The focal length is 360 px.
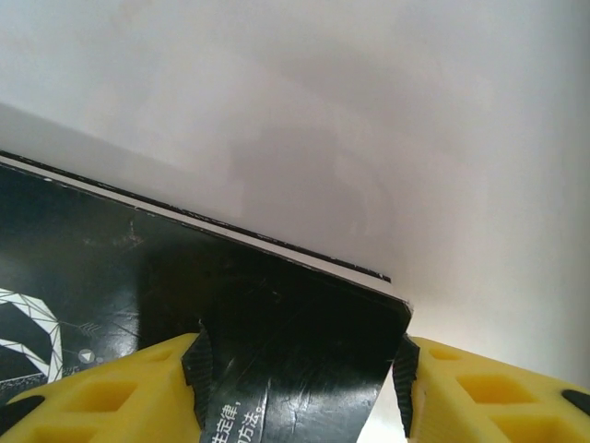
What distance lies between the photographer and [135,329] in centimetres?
8.6

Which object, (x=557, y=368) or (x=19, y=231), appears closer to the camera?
(x=19, y=231)

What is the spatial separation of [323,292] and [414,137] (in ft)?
0.16

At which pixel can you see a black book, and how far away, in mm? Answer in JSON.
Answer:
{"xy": [167, 295], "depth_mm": 85}

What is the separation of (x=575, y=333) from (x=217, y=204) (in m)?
0.11

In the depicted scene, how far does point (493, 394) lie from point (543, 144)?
69 millimetres

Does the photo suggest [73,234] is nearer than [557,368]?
Yes

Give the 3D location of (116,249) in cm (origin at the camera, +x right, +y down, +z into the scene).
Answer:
(-4.1, 0.7, 8.3)

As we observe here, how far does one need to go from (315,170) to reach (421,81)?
1.44 inches

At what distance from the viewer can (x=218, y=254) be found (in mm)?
84

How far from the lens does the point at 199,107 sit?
9.5cm

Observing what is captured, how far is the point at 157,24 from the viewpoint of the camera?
9.2cm

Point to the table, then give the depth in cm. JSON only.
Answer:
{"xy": [415, 111], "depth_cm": 9.7}

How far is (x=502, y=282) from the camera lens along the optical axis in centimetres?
10.6

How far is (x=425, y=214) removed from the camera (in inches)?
4.02

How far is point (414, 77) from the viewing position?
0.10 m

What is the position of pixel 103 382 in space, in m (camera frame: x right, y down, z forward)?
(-0.038, 0.032, 0.070)

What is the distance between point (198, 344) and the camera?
0.280 feet
